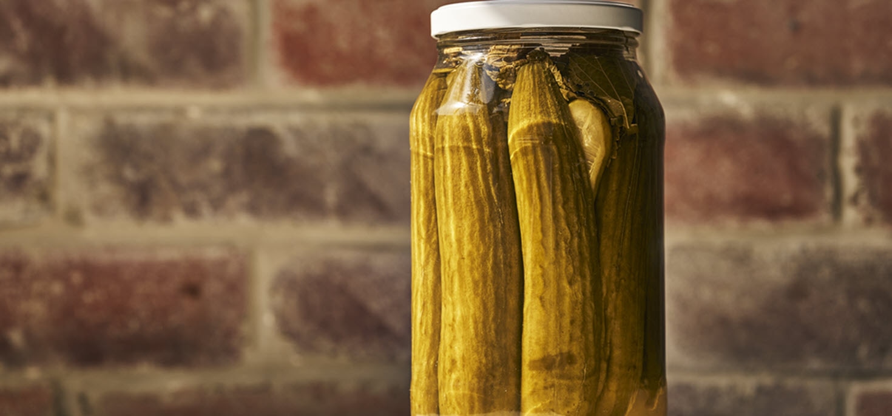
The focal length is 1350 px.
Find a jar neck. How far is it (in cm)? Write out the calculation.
Location: (544, 40)
Edge pixels: (439, 38), (637, 42)
Size in pixels = √((637 − 439)² + (42 − 38)²) = 198 px
True size ≈ 7.9 cm
Distance = focal length × true size ÷ size in pixels = 1350 × 7.9 ÷ 198 = 53.9 cm
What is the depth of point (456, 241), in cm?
53.7
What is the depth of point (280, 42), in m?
0.67
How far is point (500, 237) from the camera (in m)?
0.53
